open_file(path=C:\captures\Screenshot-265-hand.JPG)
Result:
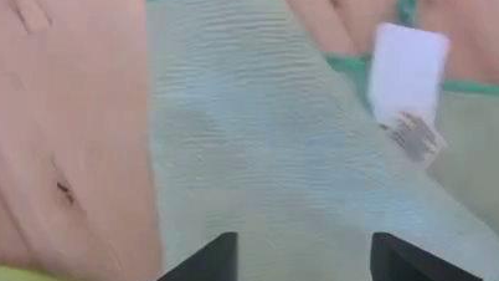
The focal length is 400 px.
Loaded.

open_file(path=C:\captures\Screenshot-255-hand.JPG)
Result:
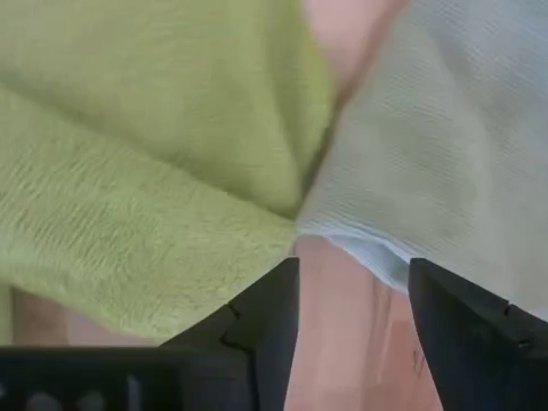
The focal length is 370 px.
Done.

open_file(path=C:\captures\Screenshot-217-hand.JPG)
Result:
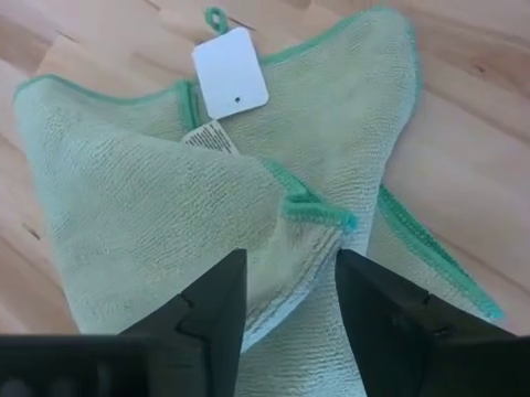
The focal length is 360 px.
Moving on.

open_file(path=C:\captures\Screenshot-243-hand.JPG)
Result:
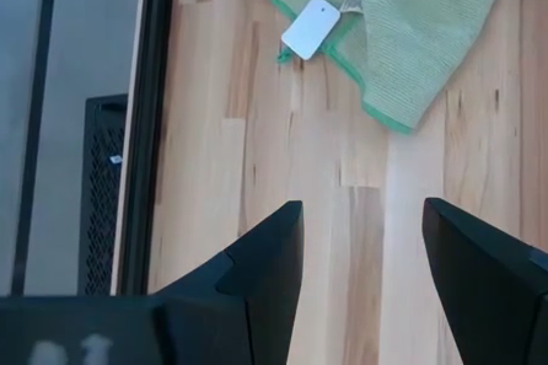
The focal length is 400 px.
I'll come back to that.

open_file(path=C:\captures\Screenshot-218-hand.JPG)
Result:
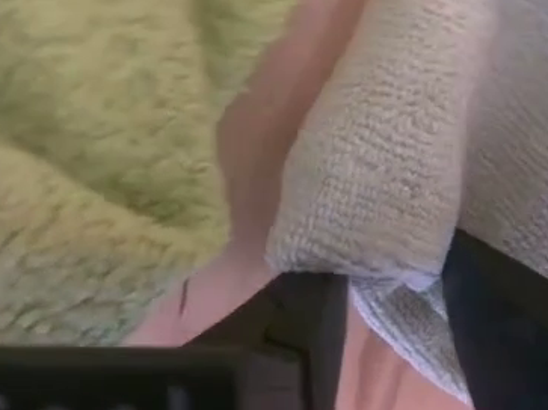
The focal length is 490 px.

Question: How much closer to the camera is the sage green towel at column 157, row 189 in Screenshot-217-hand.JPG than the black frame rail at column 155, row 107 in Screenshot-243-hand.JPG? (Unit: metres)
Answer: 0.226 m.

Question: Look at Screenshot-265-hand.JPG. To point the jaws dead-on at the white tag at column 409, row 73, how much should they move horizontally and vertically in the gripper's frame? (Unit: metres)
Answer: 0.056 m to the right / 0.035 m up.

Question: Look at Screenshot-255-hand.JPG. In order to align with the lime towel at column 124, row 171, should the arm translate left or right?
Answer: Left.

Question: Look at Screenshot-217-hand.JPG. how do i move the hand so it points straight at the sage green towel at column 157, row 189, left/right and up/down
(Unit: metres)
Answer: 0.056 m to the left / 0.003 m up.

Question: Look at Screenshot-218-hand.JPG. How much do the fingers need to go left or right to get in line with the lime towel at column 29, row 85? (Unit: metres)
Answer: 0.064 m to the left.

